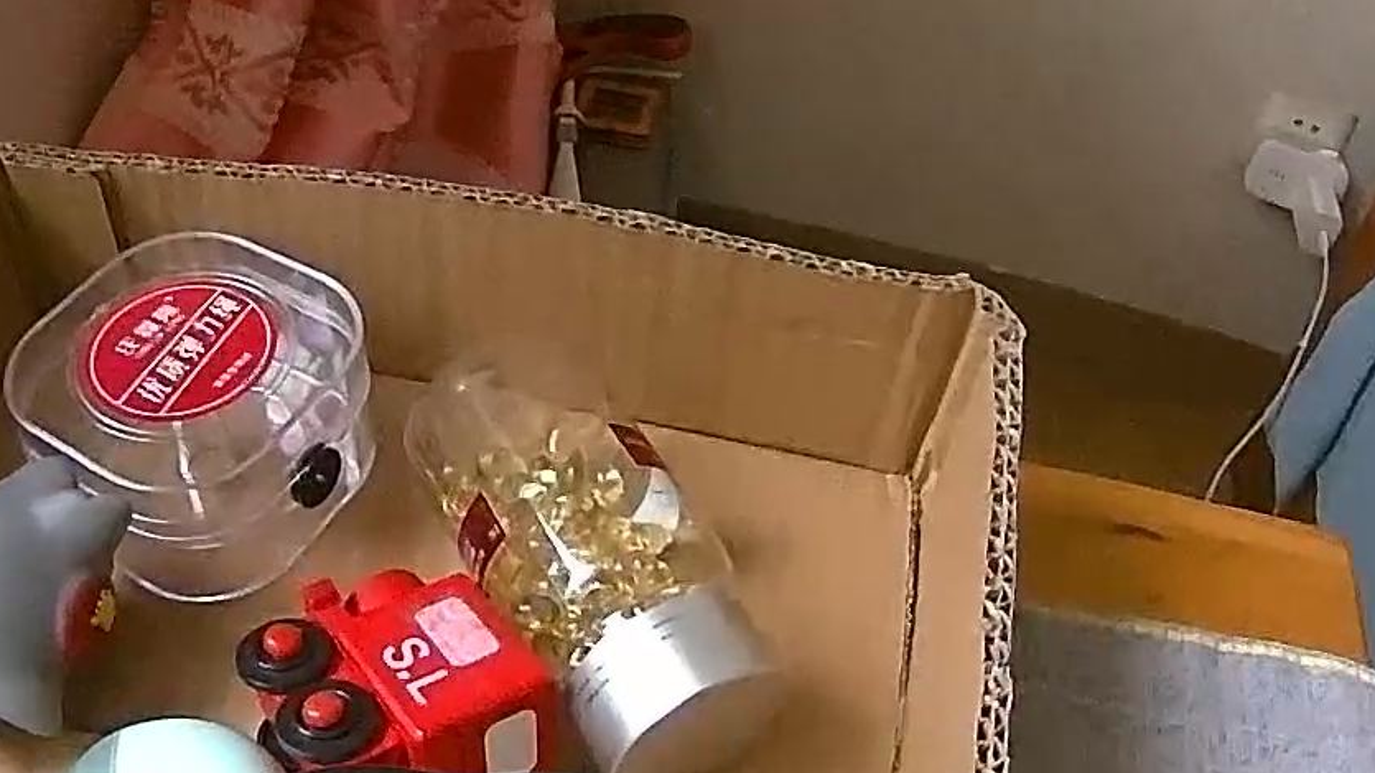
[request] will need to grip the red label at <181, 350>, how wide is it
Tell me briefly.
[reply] 4.6 cm or so.
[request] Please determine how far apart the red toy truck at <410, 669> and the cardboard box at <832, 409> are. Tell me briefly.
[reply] Around 12.2 cm.
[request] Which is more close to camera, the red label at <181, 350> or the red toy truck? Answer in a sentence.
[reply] It looks like the red toy truck is nearer.
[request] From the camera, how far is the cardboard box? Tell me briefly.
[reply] Somewhere near 28.3 cm.
